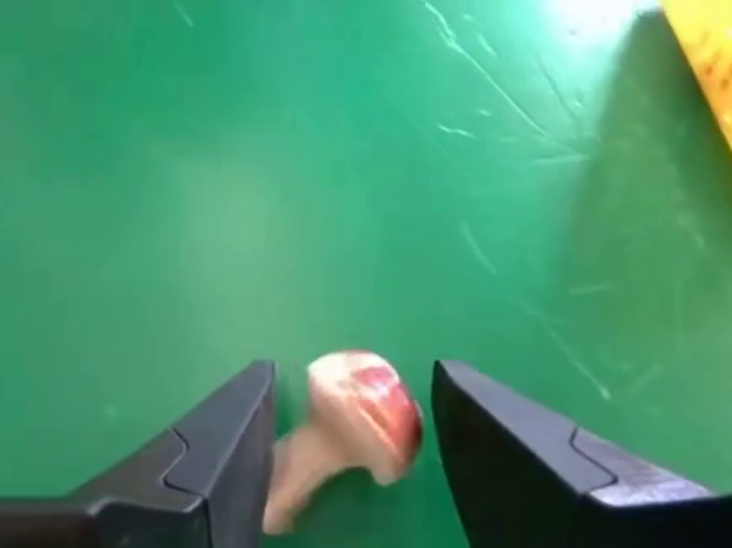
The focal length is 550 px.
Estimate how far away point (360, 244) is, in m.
0.132
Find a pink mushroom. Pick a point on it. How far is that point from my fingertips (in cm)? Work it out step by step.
Where the fingertips would meet: pixel (367, 392), depth ≈ 10.9 cm
Pink mushroom: pixel (360, 432), depth ≈ 10.0 cm
Ahead = object depth - fingertip depth = 10.0 - 10.9 = -0.9 cm
Right of the fingertips ≈ -0.2 cm
Down from the fingertips ≈ 0.6 cm
Total distance = sqrt(ahead^2 + right^2 + down^2) = sqrt((-0.9)^2 + (-0.2)^2 + 0.6^2) = 1.1 cm
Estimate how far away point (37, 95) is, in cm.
15.2
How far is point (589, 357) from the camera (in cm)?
12.1
